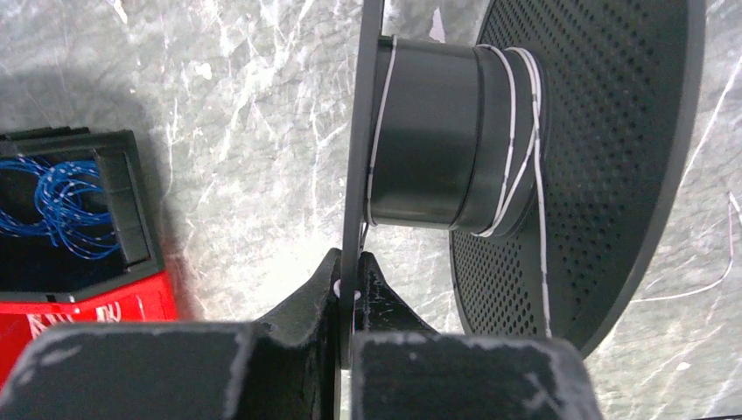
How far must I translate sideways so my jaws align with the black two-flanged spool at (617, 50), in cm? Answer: 7.0 centimeters right.
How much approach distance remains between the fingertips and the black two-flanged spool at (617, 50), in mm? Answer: 14 millimeters.
